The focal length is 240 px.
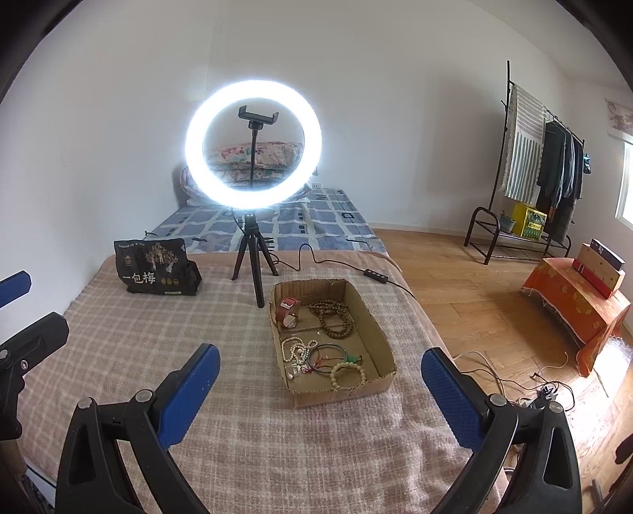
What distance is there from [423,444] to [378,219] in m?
1.805

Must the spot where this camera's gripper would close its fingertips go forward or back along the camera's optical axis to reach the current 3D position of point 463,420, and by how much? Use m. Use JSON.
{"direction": "back", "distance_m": 0.067}

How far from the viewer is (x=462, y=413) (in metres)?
0.064

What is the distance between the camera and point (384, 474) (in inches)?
9.37

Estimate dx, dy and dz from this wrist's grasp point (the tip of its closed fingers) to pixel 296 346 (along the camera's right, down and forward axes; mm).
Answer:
(-41, 94, 300)

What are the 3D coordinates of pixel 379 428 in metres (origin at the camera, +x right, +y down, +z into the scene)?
(0.091, 0.229, 0.303)

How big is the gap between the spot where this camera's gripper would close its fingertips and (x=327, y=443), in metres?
0.251

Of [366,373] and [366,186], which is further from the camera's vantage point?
[366,186]

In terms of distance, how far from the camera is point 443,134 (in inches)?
59.33

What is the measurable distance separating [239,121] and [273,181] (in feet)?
2.143

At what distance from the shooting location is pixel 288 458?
25.8 cm

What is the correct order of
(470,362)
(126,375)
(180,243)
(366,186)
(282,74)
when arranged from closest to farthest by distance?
(126,375), (180,243), (470,362), (282,74), (366,186)

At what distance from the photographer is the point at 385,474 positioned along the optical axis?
0.779 ft

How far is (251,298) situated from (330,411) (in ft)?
1.055

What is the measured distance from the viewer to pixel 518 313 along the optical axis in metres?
1.054

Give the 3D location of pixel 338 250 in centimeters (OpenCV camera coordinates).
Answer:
(6.4, -8.0, 78.6)

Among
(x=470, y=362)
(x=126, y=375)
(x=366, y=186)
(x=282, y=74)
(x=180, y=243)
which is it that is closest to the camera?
(x=126, y=375)

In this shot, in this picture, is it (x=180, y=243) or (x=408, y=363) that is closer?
(x=408, y=363)

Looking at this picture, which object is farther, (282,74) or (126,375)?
(282,74)

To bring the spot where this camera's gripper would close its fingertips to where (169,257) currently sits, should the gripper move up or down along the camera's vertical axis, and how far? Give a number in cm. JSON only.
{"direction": "up", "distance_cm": 7.6}

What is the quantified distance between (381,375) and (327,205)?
109.0 centimetres

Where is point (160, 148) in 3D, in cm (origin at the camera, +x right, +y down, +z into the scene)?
(-76.7, -61.6, 88.0)

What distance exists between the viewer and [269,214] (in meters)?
1.119

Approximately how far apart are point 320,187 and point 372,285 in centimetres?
128.7

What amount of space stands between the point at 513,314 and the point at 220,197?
58.82 inches

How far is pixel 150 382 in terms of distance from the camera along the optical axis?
32.2cm

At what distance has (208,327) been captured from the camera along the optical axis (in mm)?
459
